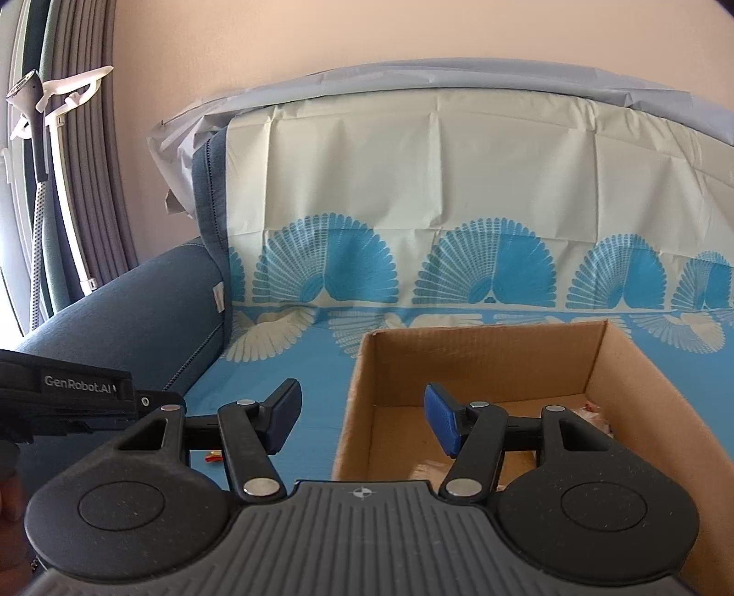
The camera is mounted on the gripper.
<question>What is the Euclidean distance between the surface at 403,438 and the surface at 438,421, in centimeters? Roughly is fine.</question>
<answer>about 25cm</answer>
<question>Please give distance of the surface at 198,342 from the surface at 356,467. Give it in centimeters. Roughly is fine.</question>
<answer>about 39cm</answer>
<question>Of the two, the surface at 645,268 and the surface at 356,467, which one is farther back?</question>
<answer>the surface at 645,268</answer>
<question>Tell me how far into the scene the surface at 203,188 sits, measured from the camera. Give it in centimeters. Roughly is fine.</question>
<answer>about 59cm</answer>
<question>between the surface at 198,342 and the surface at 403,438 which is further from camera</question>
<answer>the surface at 198,342</answer>
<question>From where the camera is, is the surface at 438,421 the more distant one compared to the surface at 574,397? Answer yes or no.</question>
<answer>no</answer>
